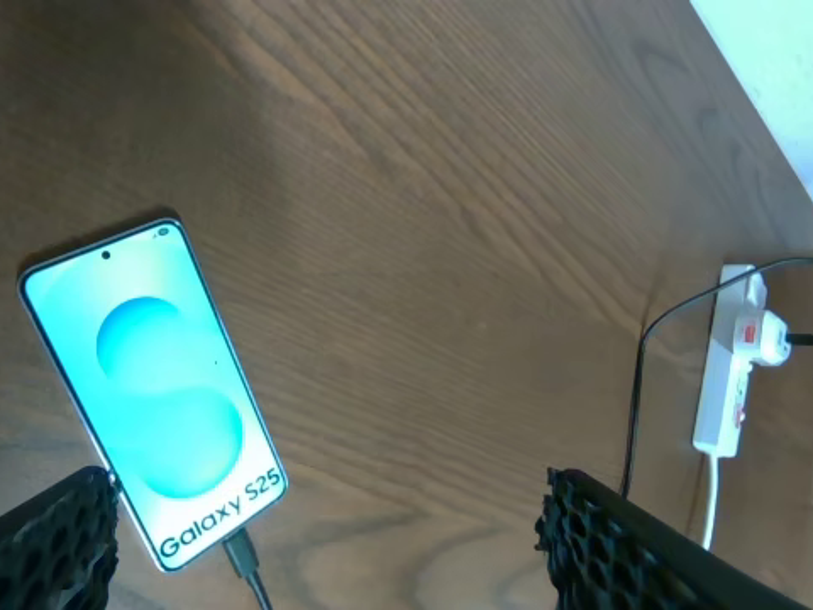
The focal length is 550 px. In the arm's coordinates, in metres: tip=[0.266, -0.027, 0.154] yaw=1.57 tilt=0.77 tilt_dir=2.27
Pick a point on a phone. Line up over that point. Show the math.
Phone: pixel (117, 302)
Spot straight below the gripper: (93, 389)
Error right in the image ≈ 0.008 m
Error up in the image ≈ 0.035 m
Image right, in the arm's axes = (cos(yaw), sin(yaw)) = (cos(1.57), sin(1.57)) = (0.001, 1.000)
Image up, in the arm's axes = (-sin(yaw), cos(yaw)) = (-1.000, 0.001)
Move = error right × image right + error up × image up = 0.008 × (0.001, 1.000) + 0.035 × (-1.000, 0.001) = (-0.035, 0.008) m
Target = tip + move = (0.266, -0.027) + (-0.035, 0.008) = (0.231, -0.019) m
Length of the move = √((-0.035)² + 0.008²) = 0.036 m
Lined up before the move (within 0.02 m)? 0.036 ≥ 0.02, so no
